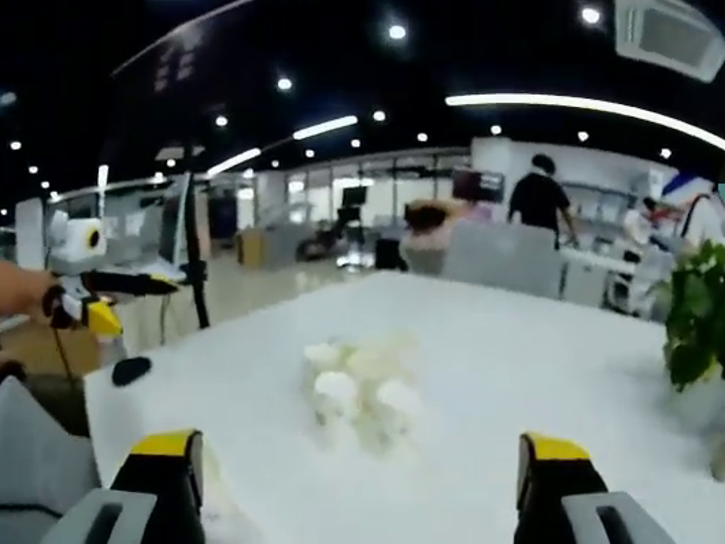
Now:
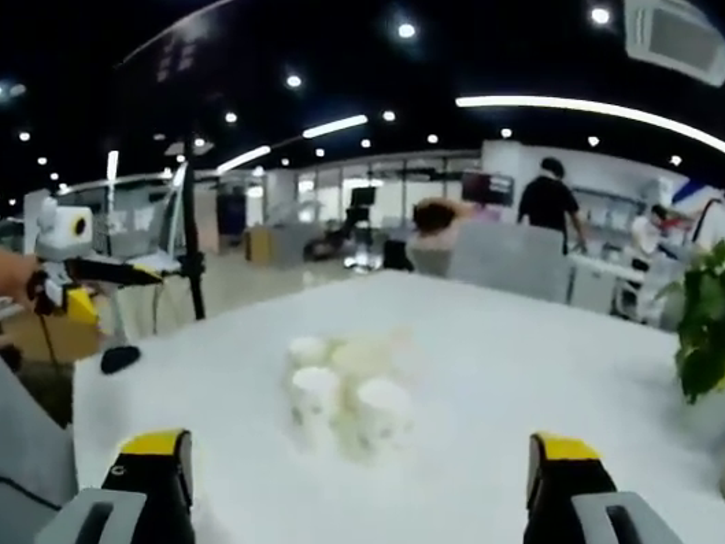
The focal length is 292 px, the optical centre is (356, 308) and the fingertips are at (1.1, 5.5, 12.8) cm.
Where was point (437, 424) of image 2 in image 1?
[443, 421]
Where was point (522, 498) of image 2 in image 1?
[513, 498]
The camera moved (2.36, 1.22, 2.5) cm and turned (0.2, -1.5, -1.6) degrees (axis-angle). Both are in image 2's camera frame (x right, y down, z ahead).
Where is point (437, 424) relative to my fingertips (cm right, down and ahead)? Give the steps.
Match in image 1: (443, 421)
Lens distortion: too large to triangulate
Depth by eye ≈ 34.0 cm
Right of the camera ≈ 10.3 cm
Down from the camera ≈ 14.7 cm
Offset = (right, down, depth) − fingertips = (10.3, 14.7, 34.0) − (1.1, 5.5, 12.8) = (9.2, 9.2, 21.2) cm
Would closing now pinch that exact spot? no
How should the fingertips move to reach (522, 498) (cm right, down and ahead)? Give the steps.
Match in image 1: (513, 498)
Lens distortion: too large to triangulate
Depth by eye ≈ 21.2 cm
Right of the camera ≈ 16.7 cm
Down from the camera ≈ 19.1 cm
Offset = (right, down, depth) − fingertips = (16.7, 19.1, 21.2) − (1.1, 5.5, 12.8) = (15.6, 13.6, 8.4) cm
Would closing now pinch that exact spot? no
